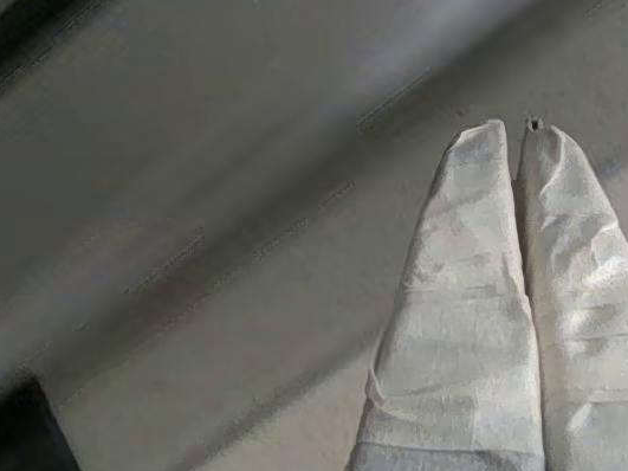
Tell me which of the spot at x=620, y=59 and the spot at x=247, y=401 sits nearer to the lens.
The spot at x=620, y=59.

How far does the camera sit from the spot at x=608, y=102?
Roughly 347 millimeters.

Work out how far the spot at x=601, y=90 is from the spot at x=314, y=371.
Roughly 197 millimeters.

For the log: distance between the spot at x=608, y=102 and the spot at x=379, y=255?
Roughly 133 millimeters.

